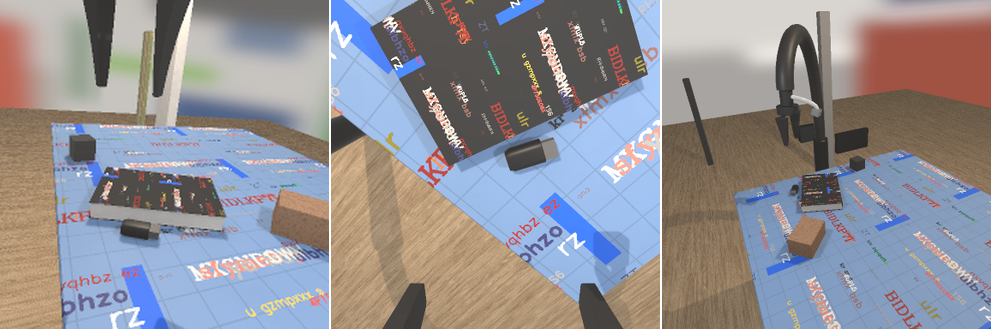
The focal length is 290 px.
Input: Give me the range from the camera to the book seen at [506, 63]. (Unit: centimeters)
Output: 27.2 centimetres
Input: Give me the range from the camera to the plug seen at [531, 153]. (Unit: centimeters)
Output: 31.1 centimetres
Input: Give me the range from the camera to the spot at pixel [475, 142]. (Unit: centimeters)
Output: 29.8 centimetres
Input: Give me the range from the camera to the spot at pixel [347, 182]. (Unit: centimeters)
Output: 122.0 centimetres
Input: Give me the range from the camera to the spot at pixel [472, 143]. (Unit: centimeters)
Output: 29.9 centimetres
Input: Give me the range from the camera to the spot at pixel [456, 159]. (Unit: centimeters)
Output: 30.5 centimetres
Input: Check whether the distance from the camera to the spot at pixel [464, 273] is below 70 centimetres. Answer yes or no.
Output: No
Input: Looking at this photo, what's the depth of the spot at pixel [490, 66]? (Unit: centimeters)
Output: 27.3 centimetres
